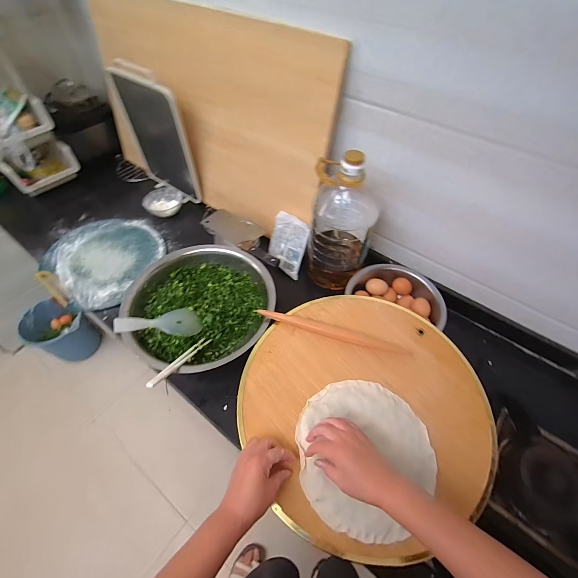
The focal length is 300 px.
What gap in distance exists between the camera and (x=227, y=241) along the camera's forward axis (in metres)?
0.837

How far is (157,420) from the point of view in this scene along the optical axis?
54.36 inches

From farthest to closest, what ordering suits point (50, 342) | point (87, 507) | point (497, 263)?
point (50, 342) → point (87, 507) → point (497, 263)

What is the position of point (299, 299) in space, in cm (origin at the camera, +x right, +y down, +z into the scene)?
(3.1, 3.0, 88.1)

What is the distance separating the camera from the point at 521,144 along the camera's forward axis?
21.09 inches

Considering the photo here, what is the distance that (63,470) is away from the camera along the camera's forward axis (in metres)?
1.303

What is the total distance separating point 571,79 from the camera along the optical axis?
440mm

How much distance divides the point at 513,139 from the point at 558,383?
58.0 cm

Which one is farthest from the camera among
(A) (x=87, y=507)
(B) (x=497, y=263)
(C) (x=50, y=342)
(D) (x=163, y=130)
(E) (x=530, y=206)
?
(C) (x=50, y=342)

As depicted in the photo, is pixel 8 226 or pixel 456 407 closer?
pixel 456 407

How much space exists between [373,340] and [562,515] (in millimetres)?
434

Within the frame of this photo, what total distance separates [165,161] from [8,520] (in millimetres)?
1528

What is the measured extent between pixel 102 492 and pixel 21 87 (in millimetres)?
1517

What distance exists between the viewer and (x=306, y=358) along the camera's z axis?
23.85 inches

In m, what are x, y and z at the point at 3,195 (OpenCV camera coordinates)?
(-1.059, -0.348, 1.116)

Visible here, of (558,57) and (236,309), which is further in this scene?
(236,309)

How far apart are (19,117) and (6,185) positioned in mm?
295

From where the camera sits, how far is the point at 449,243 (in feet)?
2.397

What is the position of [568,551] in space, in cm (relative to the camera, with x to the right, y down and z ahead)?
(47.4, 44.5, 49.7)

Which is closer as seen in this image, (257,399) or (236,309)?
(257,399)

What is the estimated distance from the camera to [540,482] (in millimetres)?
530

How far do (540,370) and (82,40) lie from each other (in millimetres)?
1742

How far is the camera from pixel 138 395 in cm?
143.4
